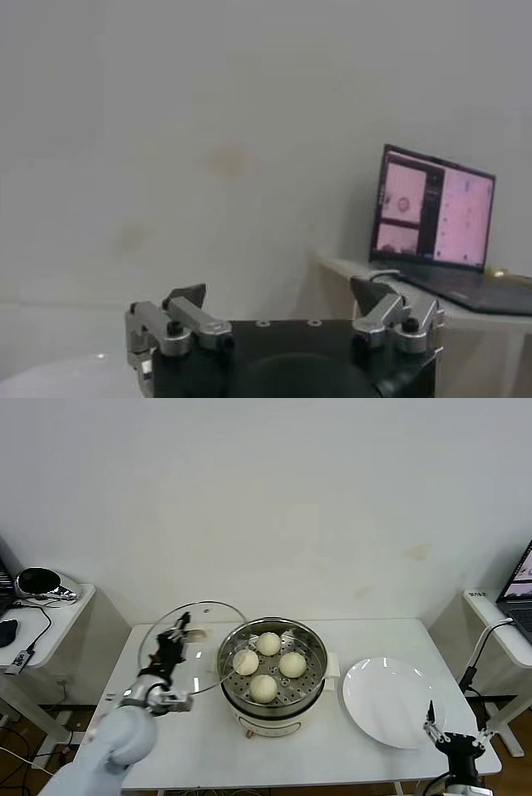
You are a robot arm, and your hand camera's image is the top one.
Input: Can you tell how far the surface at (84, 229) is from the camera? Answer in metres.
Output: ~0.64 metres
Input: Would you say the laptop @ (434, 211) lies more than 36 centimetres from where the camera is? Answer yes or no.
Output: Yes
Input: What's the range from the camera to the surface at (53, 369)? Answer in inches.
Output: ~16 inches
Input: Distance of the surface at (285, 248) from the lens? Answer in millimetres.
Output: ~778 millimetres
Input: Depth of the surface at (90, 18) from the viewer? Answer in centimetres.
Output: ~62 centimetres
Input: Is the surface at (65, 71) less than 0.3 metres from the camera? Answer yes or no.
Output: No
